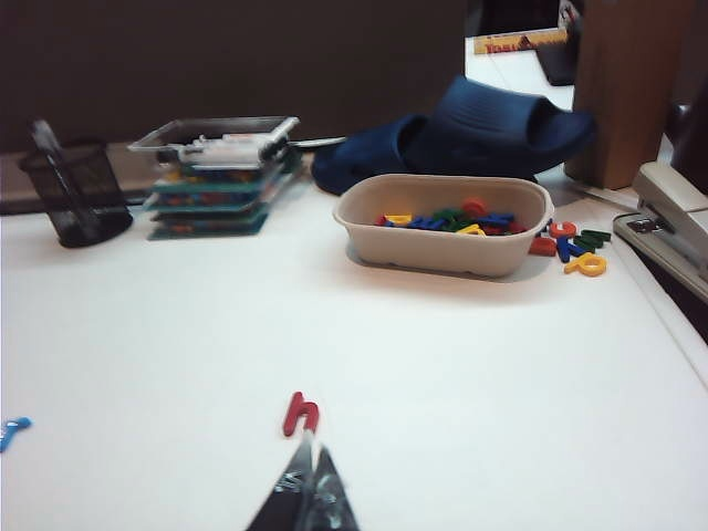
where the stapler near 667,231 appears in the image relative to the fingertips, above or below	above
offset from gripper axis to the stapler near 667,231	27 cm to the right and 12 cm down
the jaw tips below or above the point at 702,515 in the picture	above
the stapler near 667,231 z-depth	43 cm
